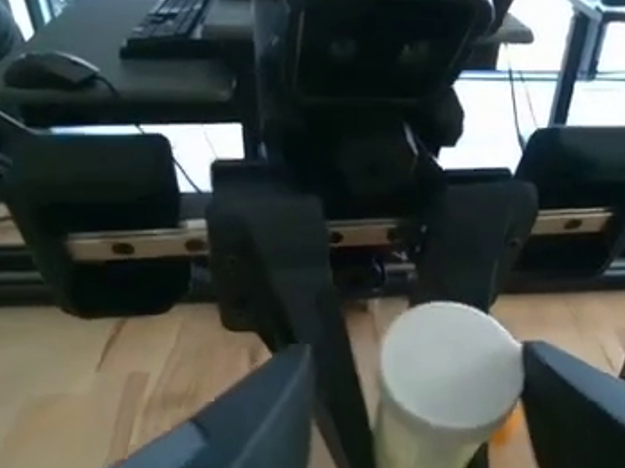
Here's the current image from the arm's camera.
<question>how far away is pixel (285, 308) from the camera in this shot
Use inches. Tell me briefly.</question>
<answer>The distance from the camera to pixel (285, 308) is 6.0 in.</answer>
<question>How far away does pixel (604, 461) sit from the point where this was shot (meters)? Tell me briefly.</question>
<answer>Pixel (604, 461) is at a depth of 0.071 m.</answer>
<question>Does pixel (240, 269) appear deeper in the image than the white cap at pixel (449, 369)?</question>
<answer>yes</answer>
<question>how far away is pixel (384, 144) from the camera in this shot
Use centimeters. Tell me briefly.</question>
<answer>Seen from the camera, pixel (384, 144) lies at a depth of 17.7 cm.</answer>
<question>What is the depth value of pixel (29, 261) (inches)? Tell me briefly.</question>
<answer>The z-distance from the camera to pixel (29, 261) is 22.8 in.</answer>
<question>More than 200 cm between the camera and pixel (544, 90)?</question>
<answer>yes</answer>
